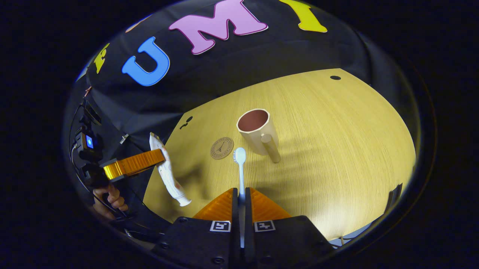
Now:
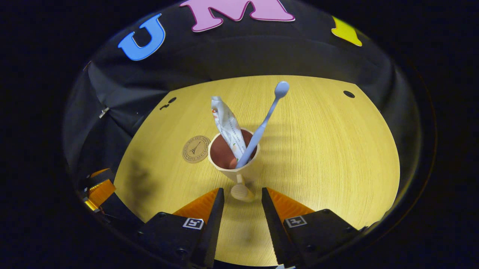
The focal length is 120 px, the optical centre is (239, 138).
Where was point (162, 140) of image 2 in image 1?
[190, 150]
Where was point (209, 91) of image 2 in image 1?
[220, 105]
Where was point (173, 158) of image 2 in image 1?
[202, 160]
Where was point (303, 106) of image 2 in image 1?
[299, 97]
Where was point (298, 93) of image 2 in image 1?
[293, 88]
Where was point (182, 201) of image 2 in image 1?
[216, 191]
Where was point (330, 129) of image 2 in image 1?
[324, 108]
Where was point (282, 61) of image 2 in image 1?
[272, 67]
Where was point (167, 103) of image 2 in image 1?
[185, 122]
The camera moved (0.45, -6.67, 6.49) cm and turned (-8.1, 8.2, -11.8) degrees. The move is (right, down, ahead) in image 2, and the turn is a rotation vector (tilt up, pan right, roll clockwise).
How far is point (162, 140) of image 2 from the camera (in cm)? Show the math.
In image 1: (190, 150)
Lens distortion: too large to triangulate
Depth by eye ≈ 36.3 cm
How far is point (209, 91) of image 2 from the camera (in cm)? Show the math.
In image 1: (220, 105)
Lens distortion: too large to triangulate
Depth by eye ≈ 48.7 cm
